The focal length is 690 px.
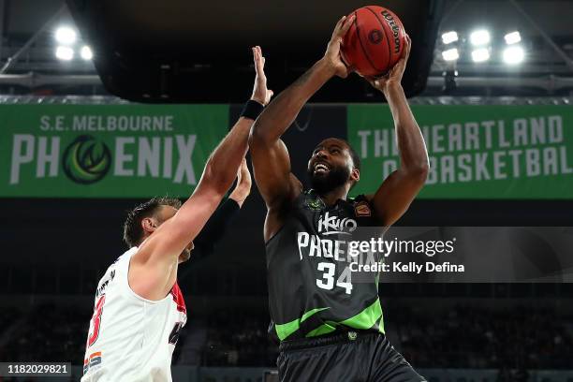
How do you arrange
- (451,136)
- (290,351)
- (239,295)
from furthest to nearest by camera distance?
(239,295)
(451,136)
(290,351)

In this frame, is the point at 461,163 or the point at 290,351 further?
the point at 461,163

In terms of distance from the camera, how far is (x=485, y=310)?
16891 mm

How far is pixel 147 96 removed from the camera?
22.9 ft

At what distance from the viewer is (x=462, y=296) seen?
55.9 ft

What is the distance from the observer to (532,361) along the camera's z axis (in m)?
14.4

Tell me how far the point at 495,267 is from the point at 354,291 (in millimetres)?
9646

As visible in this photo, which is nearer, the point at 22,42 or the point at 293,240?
the point at 293,240

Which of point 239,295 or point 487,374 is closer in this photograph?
point 487,374

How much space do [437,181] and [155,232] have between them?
8.05 meters

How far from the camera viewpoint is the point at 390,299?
1688 cm

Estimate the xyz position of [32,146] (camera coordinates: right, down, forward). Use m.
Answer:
(-3.97, -0.69, 10.83)

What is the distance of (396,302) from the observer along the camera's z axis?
17.0m

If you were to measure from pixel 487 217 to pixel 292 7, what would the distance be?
824 centimetres

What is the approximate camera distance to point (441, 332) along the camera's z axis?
16.1 meters

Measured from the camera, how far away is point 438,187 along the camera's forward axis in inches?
425

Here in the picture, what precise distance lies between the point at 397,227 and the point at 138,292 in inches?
380

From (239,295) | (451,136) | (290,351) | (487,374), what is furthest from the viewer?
(239,295)

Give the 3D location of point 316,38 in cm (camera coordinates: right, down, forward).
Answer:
(28, -138, 629)

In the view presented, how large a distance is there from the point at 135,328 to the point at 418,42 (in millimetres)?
3978

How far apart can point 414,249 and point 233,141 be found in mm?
8776

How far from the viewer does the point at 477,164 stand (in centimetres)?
1078

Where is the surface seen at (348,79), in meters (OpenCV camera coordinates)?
(0.58, -1.05, 6.50)
